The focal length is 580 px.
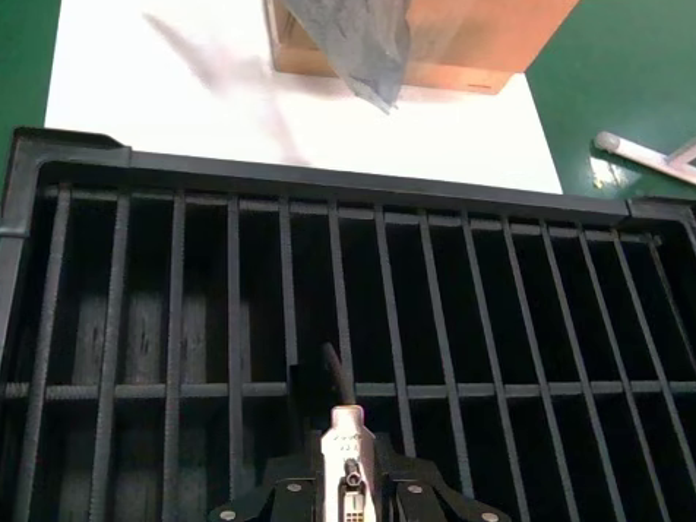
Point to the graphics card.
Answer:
(347,486)

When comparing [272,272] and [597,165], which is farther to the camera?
[597,165]

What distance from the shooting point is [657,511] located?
17.25 inches

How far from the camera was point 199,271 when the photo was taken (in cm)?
51.1

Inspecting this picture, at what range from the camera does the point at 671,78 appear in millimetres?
2202

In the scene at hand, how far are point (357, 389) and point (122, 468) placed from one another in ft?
0.662

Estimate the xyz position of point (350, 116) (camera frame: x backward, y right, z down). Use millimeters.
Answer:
(-674, 2, -171)

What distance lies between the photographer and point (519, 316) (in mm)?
474

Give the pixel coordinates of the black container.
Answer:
[129,329]

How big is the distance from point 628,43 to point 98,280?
7.572ft

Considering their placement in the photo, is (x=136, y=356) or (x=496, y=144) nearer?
(x=136, y=356)

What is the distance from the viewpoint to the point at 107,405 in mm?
340

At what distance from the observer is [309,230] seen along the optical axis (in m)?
0.467

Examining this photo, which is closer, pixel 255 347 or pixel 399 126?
pixel 255 347

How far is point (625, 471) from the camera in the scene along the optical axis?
0.464 metres

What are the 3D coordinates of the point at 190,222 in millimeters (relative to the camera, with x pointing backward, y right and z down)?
(-439, -123, -30)

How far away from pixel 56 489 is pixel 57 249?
17.7 centimetres

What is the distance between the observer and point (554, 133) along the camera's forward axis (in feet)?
6.117

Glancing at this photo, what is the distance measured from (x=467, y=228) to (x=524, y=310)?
0.080 m
